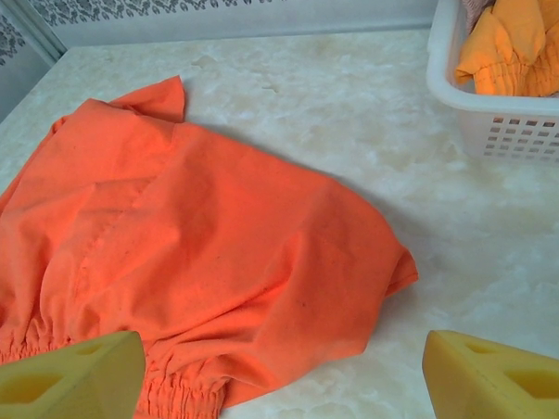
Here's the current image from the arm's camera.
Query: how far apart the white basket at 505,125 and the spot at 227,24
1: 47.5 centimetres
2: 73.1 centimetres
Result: 1
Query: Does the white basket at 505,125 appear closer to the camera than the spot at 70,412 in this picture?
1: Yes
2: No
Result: 2
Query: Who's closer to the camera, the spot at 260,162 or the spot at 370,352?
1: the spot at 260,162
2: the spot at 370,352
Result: 2
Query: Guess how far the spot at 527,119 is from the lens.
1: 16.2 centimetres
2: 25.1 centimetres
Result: 2
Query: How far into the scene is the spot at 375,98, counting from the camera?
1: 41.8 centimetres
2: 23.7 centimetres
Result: 1
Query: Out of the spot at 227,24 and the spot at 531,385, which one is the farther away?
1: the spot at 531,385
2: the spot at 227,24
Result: 2
